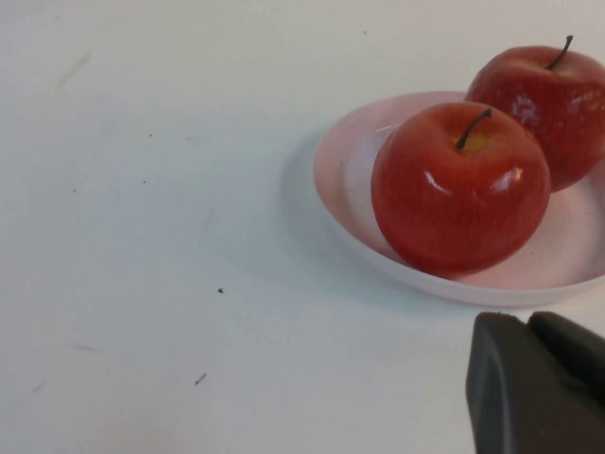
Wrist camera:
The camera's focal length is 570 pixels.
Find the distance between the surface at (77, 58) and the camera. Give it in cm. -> Around 45.9 centimetres.
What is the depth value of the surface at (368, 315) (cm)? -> Around 26.7 centimetres.
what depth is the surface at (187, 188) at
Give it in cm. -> Around 33.6 centimetres.
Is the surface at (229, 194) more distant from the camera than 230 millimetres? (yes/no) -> Yes.
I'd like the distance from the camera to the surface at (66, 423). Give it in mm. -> Around 226 millimetres.
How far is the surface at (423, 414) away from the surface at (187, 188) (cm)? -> Around 18.5 centimetres.
